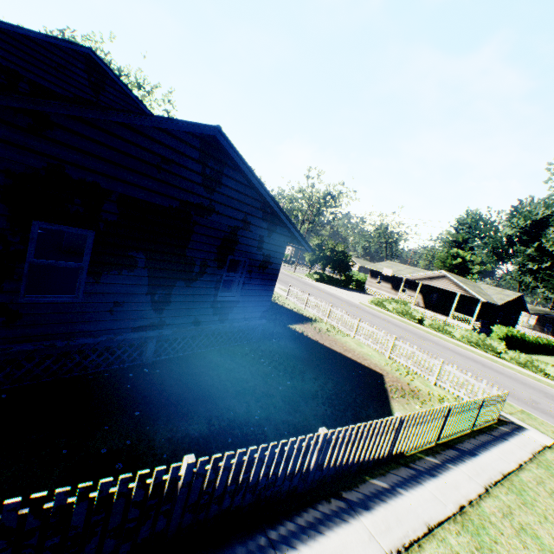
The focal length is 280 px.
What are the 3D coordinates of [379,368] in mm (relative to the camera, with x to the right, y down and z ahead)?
(4849, 4317, 13094)

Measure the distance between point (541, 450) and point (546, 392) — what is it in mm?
11506

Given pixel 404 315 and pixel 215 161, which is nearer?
pixel 215 161

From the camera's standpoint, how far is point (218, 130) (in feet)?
22.5

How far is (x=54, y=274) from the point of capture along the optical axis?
1019 centimetres

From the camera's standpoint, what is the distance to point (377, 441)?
6195mm

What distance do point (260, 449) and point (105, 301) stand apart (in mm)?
4898

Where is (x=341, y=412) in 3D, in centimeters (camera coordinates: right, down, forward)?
(194, 408, 834)

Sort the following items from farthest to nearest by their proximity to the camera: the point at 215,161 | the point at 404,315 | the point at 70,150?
the point at 404,315, the point at 215,161, the point at 70,150

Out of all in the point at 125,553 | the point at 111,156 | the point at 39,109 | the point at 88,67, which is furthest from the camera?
the point at 88,67

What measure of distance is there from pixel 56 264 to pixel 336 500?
712 cm

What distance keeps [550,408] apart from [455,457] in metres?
11.9

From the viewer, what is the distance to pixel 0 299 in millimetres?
5094

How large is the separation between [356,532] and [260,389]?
4.23 m

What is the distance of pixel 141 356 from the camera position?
7.85m

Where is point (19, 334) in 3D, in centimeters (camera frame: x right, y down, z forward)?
(-508, 114, 546)

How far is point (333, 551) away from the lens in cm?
423

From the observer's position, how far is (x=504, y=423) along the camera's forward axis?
10.7 m

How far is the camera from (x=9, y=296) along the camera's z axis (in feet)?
17.0

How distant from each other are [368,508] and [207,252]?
7.15m

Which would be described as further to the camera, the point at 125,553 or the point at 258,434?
the point at 258,434

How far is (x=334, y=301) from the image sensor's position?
95.8 ft

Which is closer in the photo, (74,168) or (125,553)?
(125,553)
